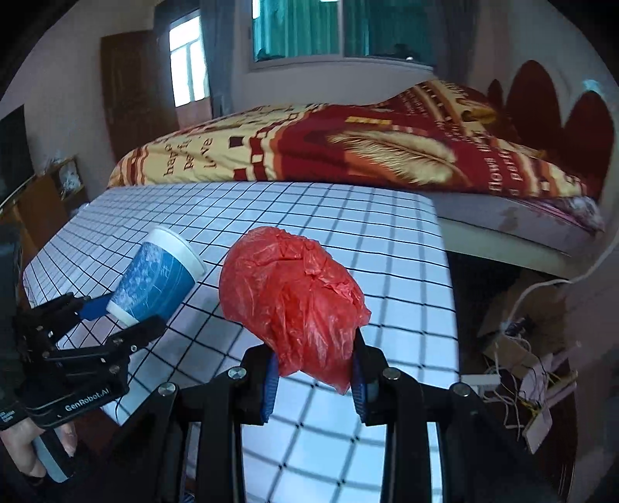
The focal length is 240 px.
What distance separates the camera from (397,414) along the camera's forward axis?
0.183ft

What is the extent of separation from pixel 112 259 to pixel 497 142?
121.1cm

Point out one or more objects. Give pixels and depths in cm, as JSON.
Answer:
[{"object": "bed", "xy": [348, 155], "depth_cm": 48.5}, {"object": "crumpled red plastic bag", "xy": [294, 298], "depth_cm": 9.7}]

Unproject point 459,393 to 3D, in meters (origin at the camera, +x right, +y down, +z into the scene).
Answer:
(0.049, 0.042, 0.059)

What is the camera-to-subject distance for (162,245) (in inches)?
6.51

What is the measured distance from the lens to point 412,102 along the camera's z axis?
3.688ft

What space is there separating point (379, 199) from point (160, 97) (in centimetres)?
295.9

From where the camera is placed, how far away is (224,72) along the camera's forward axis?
149.3 centimetres

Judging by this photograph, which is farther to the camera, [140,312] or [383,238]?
[383,238]

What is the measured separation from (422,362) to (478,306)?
0.774 m

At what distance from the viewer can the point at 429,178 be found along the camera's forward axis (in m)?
0.453

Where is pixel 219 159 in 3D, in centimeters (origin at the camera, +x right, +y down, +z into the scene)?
(-25.6, -29.6, 57.3)

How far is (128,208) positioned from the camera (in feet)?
1.717

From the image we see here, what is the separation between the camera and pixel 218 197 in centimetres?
50.1

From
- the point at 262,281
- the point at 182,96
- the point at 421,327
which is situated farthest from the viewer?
the point at 182,96

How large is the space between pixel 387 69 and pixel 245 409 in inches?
82.59

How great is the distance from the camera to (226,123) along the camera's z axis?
99.8 centimetres

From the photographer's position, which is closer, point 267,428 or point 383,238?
point 267,428
